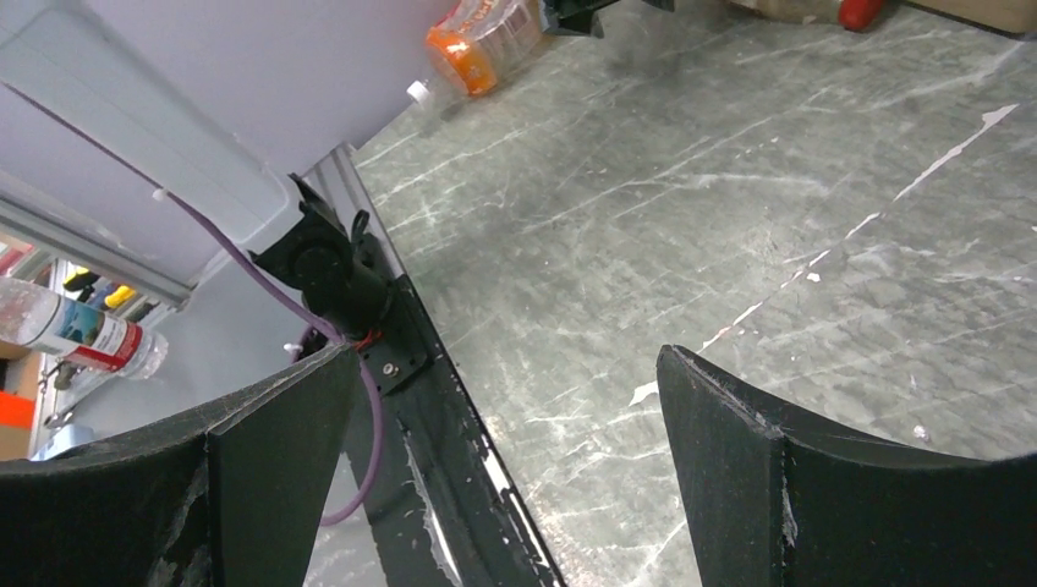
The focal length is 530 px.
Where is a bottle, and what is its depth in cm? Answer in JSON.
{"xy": [51, 324], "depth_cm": 56.5}
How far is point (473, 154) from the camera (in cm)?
58.3
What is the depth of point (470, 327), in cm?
47.4
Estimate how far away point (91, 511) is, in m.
0.060
